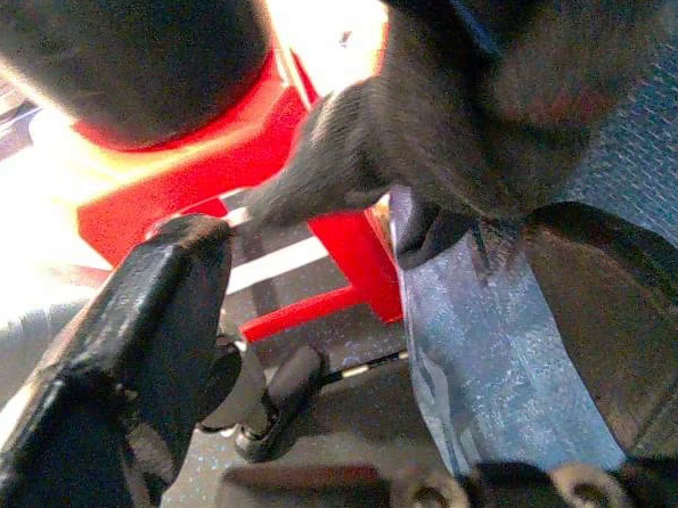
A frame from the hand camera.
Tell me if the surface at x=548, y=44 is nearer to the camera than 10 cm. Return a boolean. true
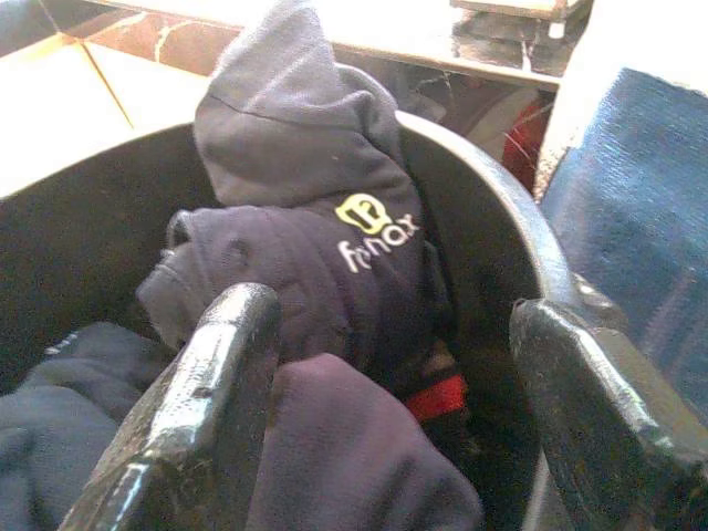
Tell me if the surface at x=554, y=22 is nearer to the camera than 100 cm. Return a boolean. true
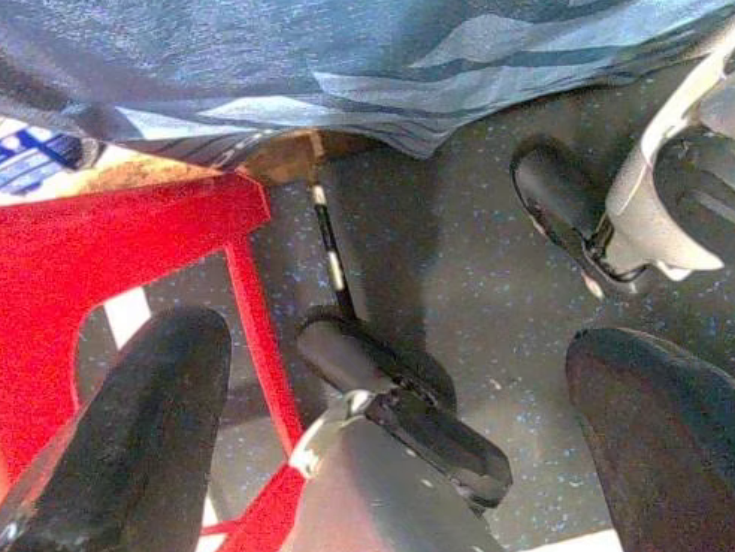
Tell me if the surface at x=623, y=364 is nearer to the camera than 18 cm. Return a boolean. true
